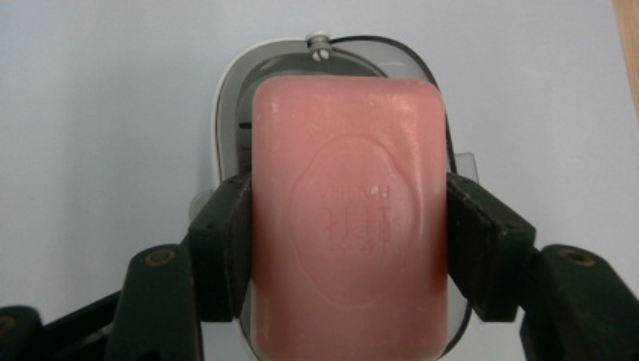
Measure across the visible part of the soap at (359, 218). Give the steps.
Actual size ≈ 4.9 cm
Edges: (253, 218), (445, 218)
Size in pixels = 445 - 253 = 192 px
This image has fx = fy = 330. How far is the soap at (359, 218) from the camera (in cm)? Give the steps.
Distance from the camera = focal length × actual size / size in pixels = 330 × 4.9 / 192 = 8.4 cm
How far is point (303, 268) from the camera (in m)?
0.080
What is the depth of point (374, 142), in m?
0.081
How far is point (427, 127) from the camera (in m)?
0.083
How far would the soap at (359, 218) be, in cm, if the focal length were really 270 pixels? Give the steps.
Distance from the camera = focal length × actual size / size in pixels = 270 × 4.9 / 192 = 6.9 cm
